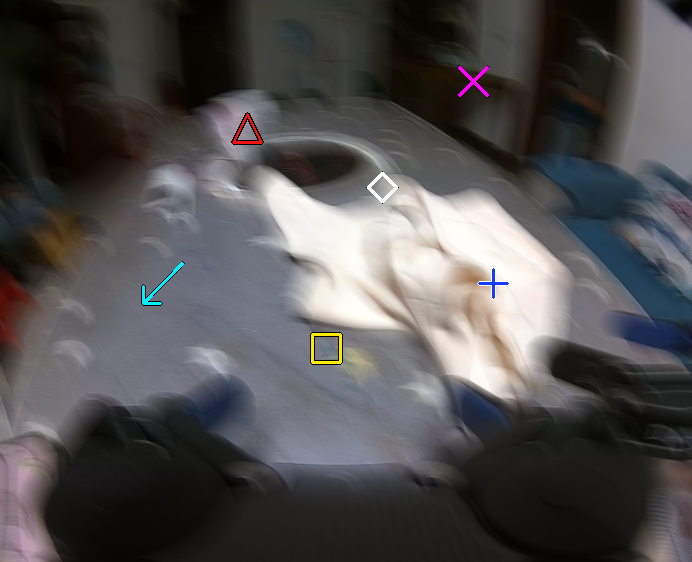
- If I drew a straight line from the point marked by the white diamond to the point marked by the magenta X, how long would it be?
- approximately 2.085 meters
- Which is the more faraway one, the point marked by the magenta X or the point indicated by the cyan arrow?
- the point marked by the magenta X
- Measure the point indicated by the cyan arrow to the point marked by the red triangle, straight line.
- approximately 0.355 meters
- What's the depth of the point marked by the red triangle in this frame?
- approximately 0.463 meters
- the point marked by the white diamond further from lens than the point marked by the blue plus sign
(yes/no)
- yes
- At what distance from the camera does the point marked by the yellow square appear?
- approximately 0.234 meters
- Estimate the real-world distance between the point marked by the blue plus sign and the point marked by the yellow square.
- approximately 0.128 meters
